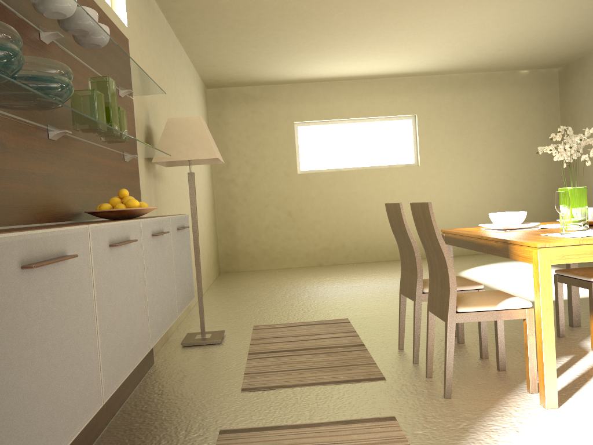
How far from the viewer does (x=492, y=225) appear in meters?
3.49

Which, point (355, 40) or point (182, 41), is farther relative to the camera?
point (355, 40)

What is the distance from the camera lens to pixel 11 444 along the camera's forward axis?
41.8 inches

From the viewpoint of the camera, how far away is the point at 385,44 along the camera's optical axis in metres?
6.55

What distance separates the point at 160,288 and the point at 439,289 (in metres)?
1.47

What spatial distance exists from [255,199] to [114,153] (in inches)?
211

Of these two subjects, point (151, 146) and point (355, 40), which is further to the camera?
point (355, 40)

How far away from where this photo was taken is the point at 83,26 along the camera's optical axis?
2.09 metres

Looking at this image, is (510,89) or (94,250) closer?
(94,250)

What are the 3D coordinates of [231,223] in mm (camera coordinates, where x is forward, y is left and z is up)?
(8364, 1052, -24)

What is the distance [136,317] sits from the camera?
6.67 feet

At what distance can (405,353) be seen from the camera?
3.45 m

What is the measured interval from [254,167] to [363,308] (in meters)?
4.03

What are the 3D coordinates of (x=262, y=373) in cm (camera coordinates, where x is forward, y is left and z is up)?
(324, 22, -95)

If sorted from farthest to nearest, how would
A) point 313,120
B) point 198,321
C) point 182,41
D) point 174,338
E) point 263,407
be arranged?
1. point 313,120
2. point 182,41
3. point 198,321
4. point 174,338
5. point 263,407

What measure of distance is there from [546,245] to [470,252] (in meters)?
6.39

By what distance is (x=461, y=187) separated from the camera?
8.51m

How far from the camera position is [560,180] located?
8574 millimetres

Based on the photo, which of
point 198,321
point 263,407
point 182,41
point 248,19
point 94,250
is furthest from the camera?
point 182,41

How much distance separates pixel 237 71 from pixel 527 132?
4.86 m

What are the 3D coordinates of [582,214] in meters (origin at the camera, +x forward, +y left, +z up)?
(2.96, -1.65, 0.05)

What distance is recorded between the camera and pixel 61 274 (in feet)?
4.47

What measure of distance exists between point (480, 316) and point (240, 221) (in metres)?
6.06
